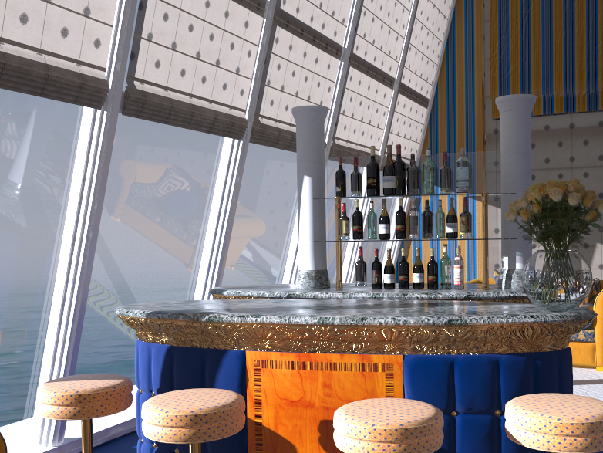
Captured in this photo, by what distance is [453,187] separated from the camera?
13.4 feet

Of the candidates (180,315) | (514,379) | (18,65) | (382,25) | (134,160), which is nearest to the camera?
(514,379)

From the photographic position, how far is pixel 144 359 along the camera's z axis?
3322 mm

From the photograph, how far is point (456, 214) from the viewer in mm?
4065

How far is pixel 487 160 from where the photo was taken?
4.02 meters

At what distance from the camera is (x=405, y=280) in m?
4.00

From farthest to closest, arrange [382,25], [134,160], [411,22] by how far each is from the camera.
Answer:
1. [134,160]
2. [411,22]
3. [382,25]

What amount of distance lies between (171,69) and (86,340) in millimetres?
22240

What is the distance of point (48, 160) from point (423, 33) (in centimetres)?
1868

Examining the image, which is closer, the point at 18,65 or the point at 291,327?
the point at 291,327

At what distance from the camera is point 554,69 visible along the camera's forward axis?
28.1ft

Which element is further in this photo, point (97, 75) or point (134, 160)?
point (134, 160)

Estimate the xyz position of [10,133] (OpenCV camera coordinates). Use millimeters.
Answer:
(-9643, -3080, 23609)

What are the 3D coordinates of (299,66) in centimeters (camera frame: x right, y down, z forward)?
(-1, -139, 605)

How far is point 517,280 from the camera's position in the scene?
3.91m

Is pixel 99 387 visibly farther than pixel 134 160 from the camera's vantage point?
No

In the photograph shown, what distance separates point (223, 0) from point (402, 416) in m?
3.55

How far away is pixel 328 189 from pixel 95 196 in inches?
55.6

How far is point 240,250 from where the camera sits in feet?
93.4

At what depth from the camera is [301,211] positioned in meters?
4.28

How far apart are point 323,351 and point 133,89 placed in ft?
7.37

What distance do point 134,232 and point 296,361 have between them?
23727 millimetres

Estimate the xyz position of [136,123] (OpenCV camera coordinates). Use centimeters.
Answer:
(-612, -383, 2611)
